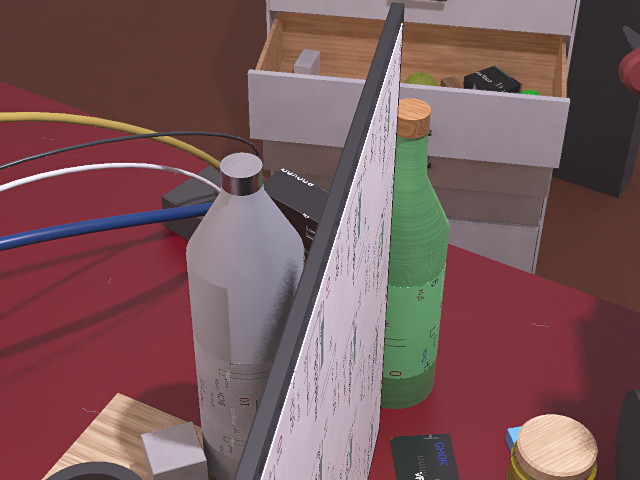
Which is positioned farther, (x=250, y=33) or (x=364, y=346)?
(x=250, y=33)

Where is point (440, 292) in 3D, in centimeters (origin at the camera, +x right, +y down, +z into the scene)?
(10.3, 4.5, 100.2)

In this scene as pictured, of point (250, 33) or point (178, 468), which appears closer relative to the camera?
point (178, 468)

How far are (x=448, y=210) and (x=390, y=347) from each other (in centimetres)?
146.1

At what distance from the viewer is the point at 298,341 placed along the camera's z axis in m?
0.48

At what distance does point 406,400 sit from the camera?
1.06m

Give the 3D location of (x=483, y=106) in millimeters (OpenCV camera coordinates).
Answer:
(284, -231, 2033)

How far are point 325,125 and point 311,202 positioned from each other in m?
1.10

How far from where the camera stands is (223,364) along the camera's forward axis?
90.0 centimetres

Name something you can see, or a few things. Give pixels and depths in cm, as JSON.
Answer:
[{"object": "block", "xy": [174, 454], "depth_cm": 96.8}]

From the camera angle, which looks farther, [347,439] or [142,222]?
[142,222]

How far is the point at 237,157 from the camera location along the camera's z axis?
0.83 meters

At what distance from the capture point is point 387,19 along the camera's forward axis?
26.76 inches

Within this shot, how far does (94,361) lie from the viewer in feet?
3.64

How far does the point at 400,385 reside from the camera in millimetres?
1047

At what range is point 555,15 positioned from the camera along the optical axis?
2.13m

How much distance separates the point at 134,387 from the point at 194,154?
22.6 centimetres

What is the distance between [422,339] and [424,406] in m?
0.08
